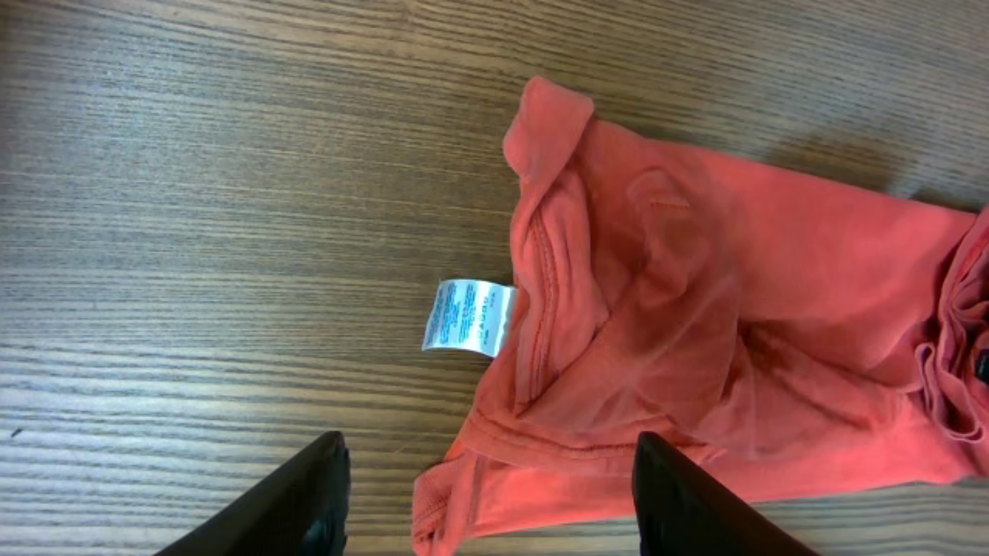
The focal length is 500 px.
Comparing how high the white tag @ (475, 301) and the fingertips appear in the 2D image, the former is higher.
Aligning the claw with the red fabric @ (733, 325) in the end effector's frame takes 107mm to the right and 44mm down.
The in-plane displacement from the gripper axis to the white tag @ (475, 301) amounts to 8mm to the left and 34mm down.
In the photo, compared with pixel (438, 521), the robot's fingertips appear higher.
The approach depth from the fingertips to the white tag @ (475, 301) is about 124mm.
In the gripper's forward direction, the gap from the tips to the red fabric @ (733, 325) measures 121mm.
